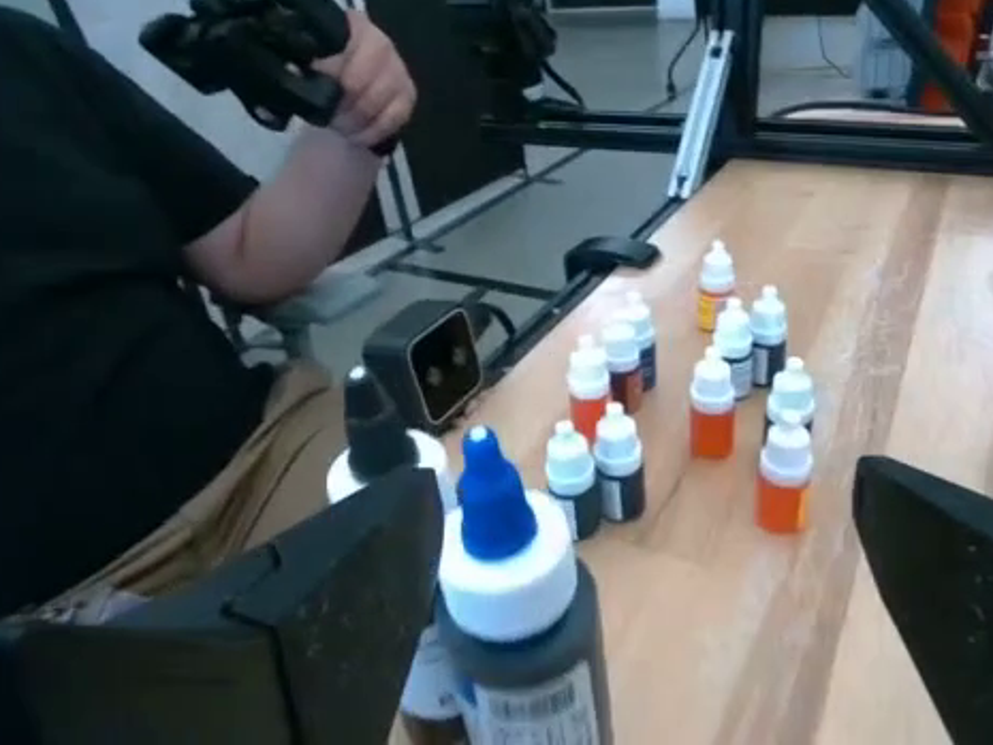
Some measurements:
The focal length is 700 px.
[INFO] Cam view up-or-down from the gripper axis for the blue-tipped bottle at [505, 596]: Down.
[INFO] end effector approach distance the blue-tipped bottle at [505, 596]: 0.3in.
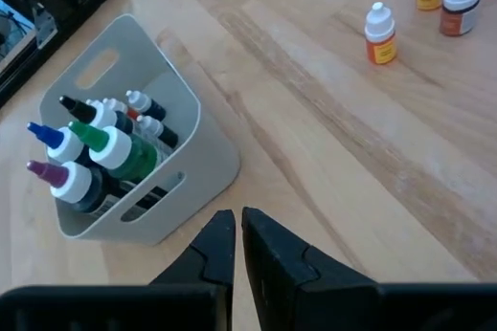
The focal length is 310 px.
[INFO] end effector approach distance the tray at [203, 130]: 4.2in.
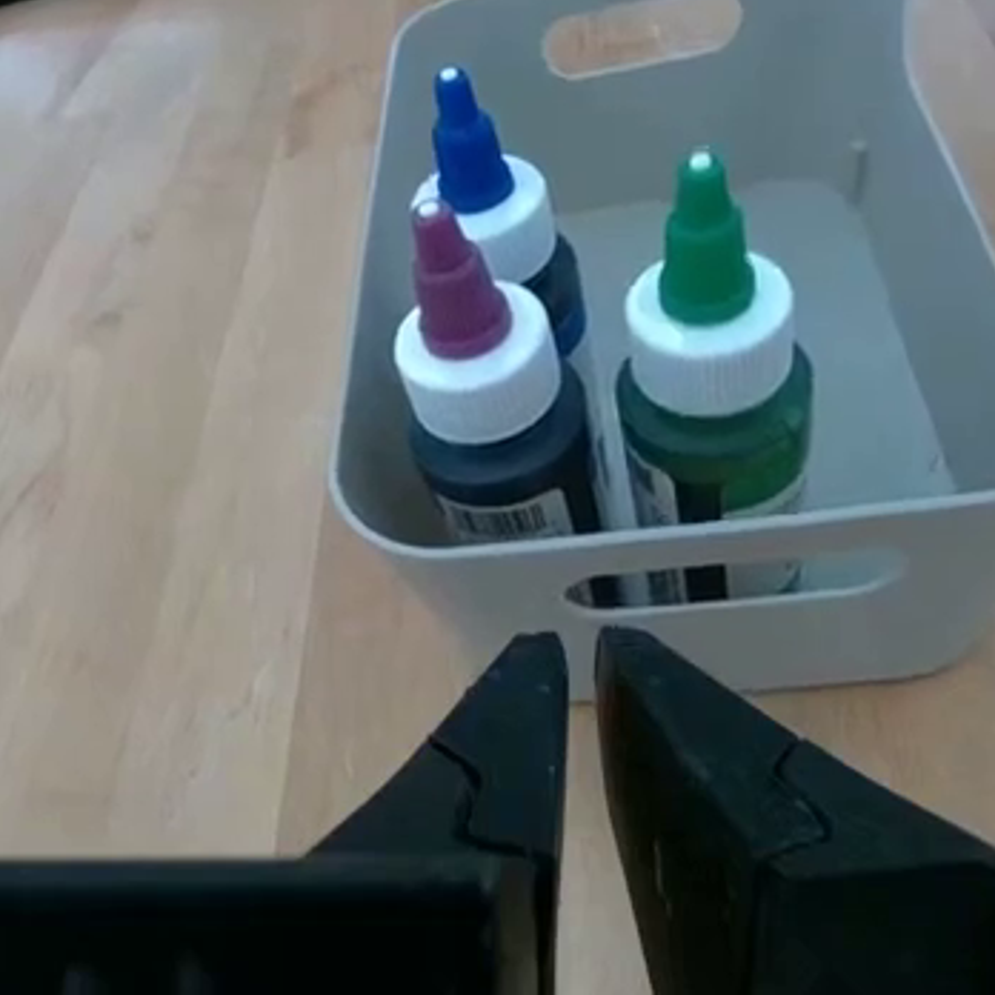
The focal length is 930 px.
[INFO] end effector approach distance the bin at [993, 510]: 1.6in.
